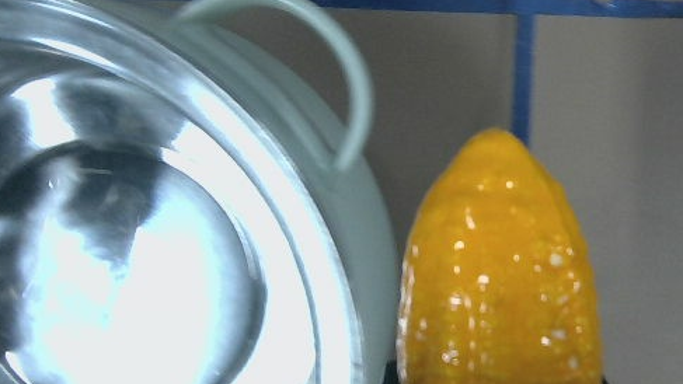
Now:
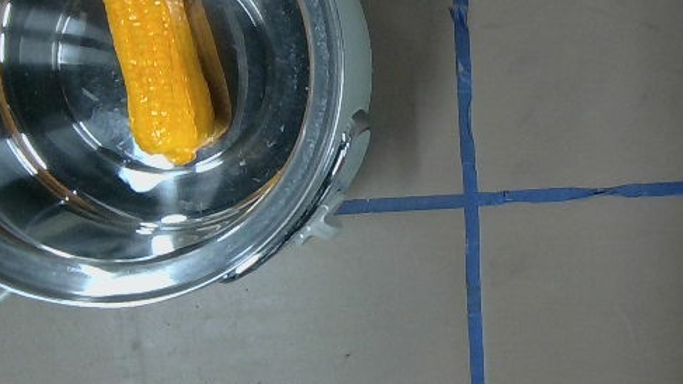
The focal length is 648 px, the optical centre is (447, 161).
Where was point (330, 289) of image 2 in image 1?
out of view
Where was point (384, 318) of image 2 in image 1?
out of view
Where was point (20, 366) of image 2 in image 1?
out of view
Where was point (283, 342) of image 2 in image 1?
out of view
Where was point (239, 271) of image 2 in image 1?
out of view
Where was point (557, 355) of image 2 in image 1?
out of view
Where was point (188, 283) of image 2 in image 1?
out of view
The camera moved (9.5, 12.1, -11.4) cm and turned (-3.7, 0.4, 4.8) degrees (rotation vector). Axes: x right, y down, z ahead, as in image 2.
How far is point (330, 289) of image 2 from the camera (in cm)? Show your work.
Same point in image 1: out of view, so can't triangulate
Depth by eye ≈ 45.9 cm
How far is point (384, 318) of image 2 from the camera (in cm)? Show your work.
Same point in image 1: out of view, so can't triangulate
Depth by eye ≈ 46.3 cm
